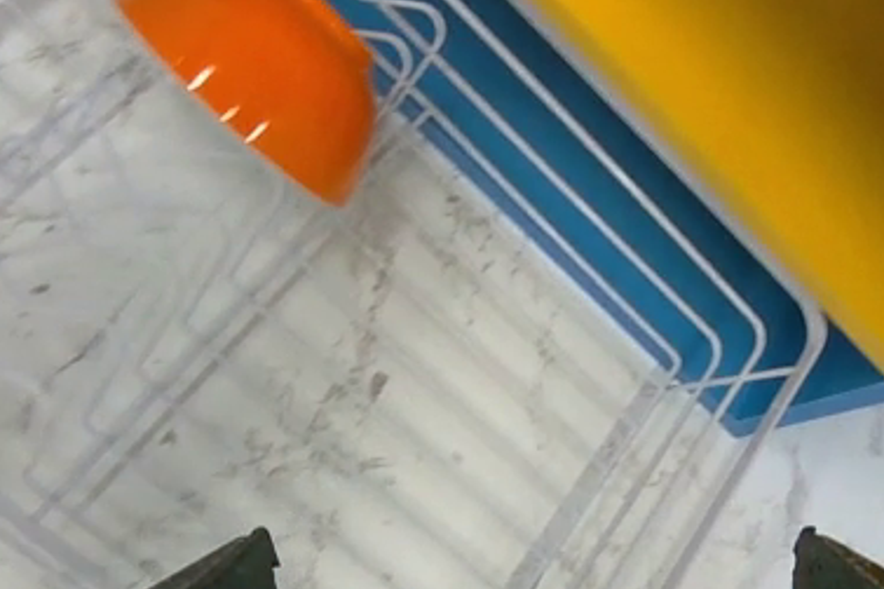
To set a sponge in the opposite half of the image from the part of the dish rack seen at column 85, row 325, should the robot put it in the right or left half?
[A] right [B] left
[A]
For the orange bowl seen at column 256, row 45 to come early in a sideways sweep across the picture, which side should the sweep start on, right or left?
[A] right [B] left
[B]
